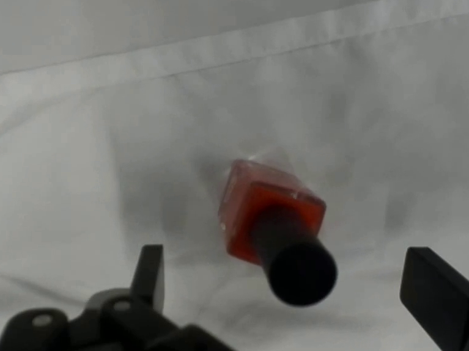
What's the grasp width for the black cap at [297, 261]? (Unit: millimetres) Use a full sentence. The width across the black cap at [297, 261] works out to 16 millimetres.
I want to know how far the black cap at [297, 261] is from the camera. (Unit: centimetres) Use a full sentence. Along the camera's viewing axis, the black cap at [297, 261] is 11.0 centimetres out.
